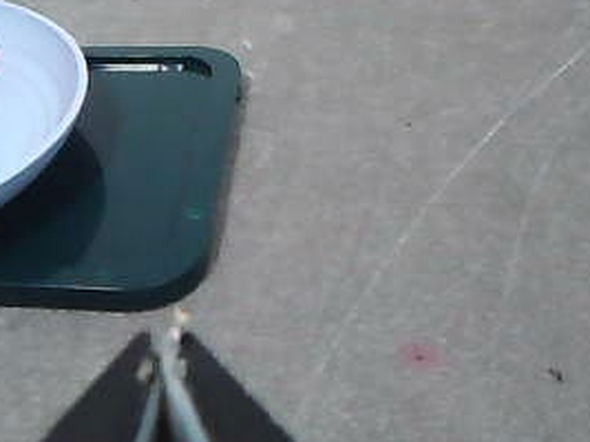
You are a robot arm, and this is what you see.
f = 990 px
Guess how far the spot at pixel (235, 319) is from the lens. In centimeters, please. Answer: Its depth is about 31.9 centimeters.
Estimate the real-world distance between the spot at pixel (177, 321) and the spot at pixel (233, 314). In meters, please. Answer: It comes to 0.018 meters.
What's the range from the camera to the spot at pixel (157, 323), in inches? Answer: I'd say 12.5 inches.
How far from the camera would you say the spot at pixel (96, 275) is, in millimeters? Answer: Estimated at 324 millimeters.
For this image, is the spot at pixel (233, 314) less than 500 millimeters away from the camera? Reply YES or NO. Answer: YES
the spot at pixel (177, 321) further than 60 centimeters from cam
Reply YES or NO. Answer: NO
